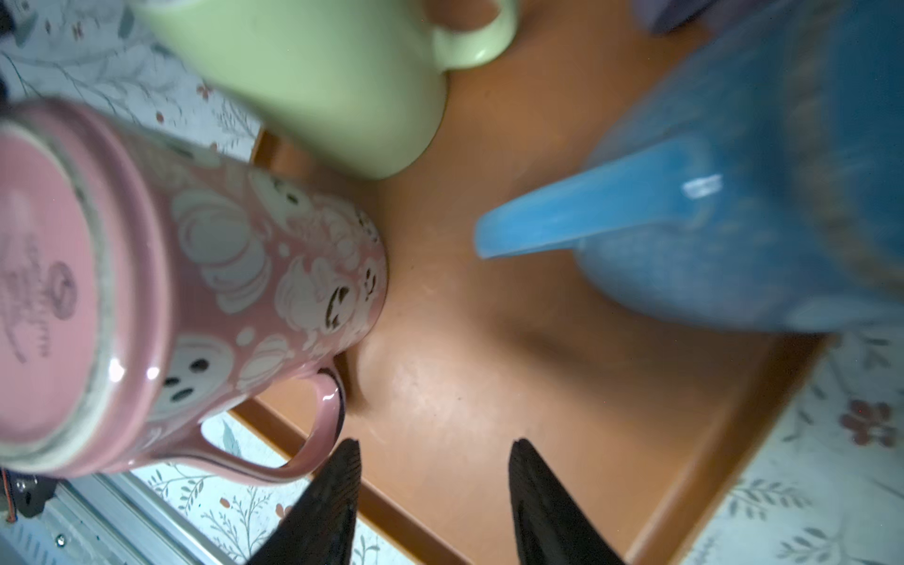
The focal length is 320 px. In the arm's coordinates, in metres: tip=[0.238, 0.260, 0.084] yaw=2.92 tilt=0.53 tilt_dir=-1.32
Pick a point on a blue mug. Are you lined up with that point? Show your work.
Blue mug: at (730, 213)
Where the gripper would land: (468, 380)
Error right in the picture ≈ 0.060 m
Error up in the picture ≈ 0.061 m
Picture right, in the arm's axes = (cos(yaw), sin(yaw)) = (cos(2.92), sin(2.92)) = (-0.976, 0.220)
Picture up, in the arm's axes = (-sin(yaw), cos(yaw)) = (-0.220, -0.976)
Move = error right · picture right + error up · picture up = 0.060 · (-0.976, 0.220) + 0.061 · (-0.220, -0.976) = (-0.072, -0.046) m
Target = tip + move = (0.238, 0.260) + (-0.072, -0.046) = (0.166, 0.214) m
Distance to move = √((-0.072)² + (-0.046)²) = 0.085 m
Lined up (within 0.02 m)? 0.085 ≥ 0.02, so no
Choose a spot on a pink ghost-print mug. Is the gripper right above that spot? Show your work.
Pink ghost-print mug: at (193, 281)
Where the gripper would land: (468, 380)
Error right in the picture ≈ -0.044 m
Error up in the picture ≈ 0.050 m
Picture right, in the arm's axes = (cos(yaw), sin(yaw)) = (cos(2.92), sin(2.92)) = (-0.976, 0.220)
Picture up, in the arm's axes = (-sin(yaw), cos(yaw)) = (-0.220, -0.976)
Move = error right · picture right + error up · picture up = -0.044 · (-0.976, 0.220) + 0.050 · (-0.220, -0.976) = (0.032, -0.058) m
Target = tip + move = (0.238, 0.260) + (0.032, -0.058) = (0.270, 0.202) m
Distance to move = √(0.032² + (-0.058)²) = 0.066 m
Lined up (within 0.02 m)? 0.066 ≥ 0.02, so no
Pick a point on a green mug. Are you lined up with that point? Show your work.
Green mug: at (337, 69)
Where the gripper would land: (468, 380)
Error right in the picture ≈ -0.029 m
Error up in the picture ≈ 0.110 m
Picture right, in the arm's axes = (cos(yaw), sin(yaw)) = (cos(2.92), sin(2.92)) = (-0.976, 0.220)
Picture up, in the arm's axes = (-sin(yaw), cos(yaw)) = (-0.220, -0.976)
Move = error right · picture right + error up · picture up = -0.029 · (-0.976, 0.220) + 0.110 · (-0.220, -0.976) = (0.004, -0.114) m
Target = tip + move = (0.238, 0.260) + (0.004, -0.114) = (0.242, 0.146) m
Distance to move = √(0.004² + (-0.114)²) = 0.114 m
Lined up (within 0.02 m)? 0.114 ≥ 0.02, so no
